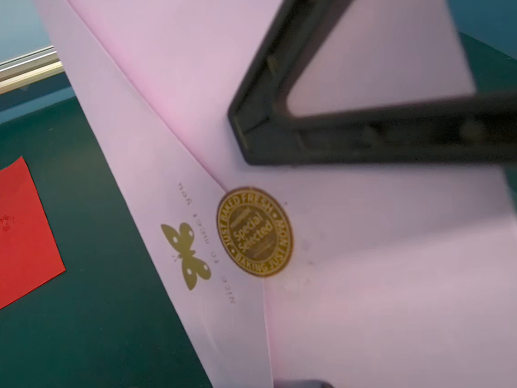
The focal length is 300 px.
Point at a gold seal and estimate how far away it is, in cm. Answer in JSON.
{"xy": [255, 231], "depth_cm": 9.3}
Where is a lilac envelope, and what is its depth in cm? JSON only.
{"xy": [387, 275], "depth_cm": 7.4}
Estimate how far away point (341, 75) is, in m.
0.064
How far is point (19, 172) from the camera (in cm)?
44.2
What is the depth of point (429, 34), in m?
0.056
